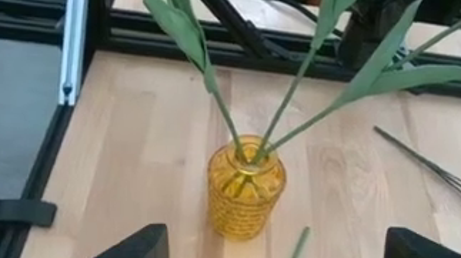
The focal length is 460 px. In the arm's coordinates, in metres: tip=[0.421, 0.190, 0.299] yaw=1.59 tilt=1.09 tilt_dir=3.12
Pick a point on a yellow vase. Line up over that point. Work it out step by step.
Yellow vase: pixel (246, 193)
Where the gripper would land: below the picture
Offset right in the picture ≈ 0.013 m
Offset up in the picture ≈ 0.191 m
Picture right, in the arm's axes = (cos(yaw), sin(yaw)) = (cos(1.59), sin(1.59)) = (-0.019, 1.000)
Picture up, in the arm's axes = (-sin(yaw), cos(yaw)) = (-1.000, -0.019)
Move = offset right · picture right + offset up · picture up = 0.013 · (-0.019, 1.000) + 0.191 · (-1.000, -0.019) = (-0.191, 0.009) m
Goal = tip + move = (0.421, 0.190) + (-0.191, 0.009) = (0.230, 0.199) m
Length of the move = √((-0.191)² + 0.009²) = 0.191 m
Lined up before the move (within 0.02 m)? 0.191 ≥ 0.02, so no
